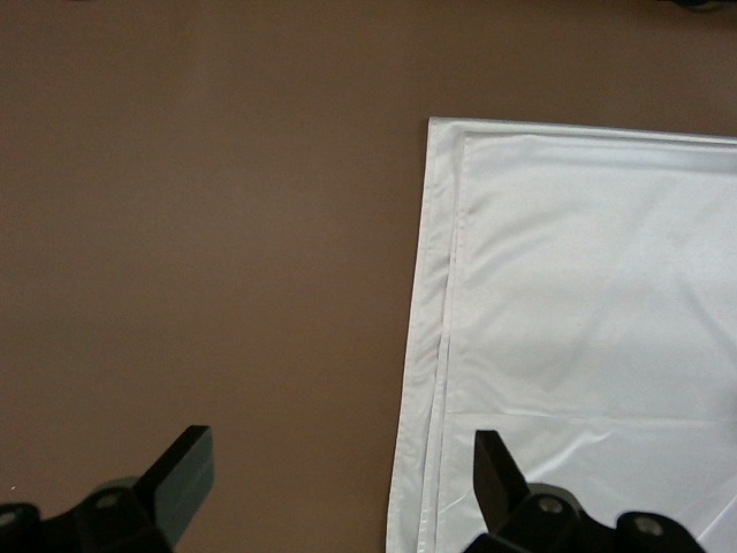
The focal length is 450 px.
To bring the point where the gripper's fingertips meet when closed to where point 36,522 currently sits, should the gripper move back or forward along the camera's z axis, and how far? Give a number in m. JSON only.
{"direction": "back", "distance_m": 0.064}

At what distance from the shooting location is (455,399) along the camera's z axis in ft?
1.888

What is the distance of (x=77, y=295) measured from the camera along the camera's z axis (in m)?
0.588

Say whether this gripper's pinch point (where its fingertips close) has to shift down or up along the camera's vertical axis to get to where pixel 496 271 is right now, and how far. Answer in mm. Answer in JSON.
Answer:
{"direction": "up", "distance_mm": 75}

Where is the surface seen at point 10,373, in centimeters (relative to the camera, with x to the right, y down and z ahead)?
(-48.8, 12.5, 59.8)

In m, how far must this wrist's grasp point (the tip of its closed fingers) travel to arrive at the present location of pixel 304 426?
0.451

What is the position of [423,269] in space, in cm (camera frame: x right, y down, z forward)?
(6.4, -1.6, 56.6)

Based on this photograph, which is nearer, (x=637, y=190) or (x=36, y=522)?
(x=36, y=522)

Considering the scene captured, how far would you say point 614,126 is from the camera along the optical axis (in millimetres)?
544

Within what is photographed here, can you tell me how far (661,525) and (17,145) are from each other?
29.41 inches

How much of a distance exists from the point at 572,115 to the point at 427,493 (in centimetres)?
51.5

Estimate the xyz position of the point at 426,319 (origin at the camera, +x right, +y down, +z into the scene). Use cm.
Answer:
(6.9, 4.9, 57.0)

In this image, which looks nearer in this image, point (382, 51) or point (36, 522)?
point (36, 522)

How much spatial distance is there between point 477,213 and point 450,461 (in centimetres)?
32.2

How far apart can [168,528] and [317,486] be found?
515mm

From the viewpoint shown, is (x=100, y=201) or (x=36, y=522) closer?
(x=36, y=522)

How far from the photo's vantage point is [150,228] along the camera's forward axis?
1.896 feet

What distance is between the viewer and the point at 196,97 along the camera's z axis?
56.4 centimetres

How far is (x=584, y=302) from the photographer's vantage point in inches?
22.08

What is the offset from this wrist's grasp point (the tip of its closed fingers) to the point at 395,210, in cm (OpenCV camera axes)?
(4.0, -15.2, 39.9)

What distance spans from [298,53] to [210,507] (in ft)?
1.994

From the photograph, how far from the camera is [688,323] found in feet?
1.830

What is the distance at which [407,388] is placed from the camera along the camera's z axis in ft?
1.896

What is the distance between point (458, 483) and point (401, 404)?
5.09 inches

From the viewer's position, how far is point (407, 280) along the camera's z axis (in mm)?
569
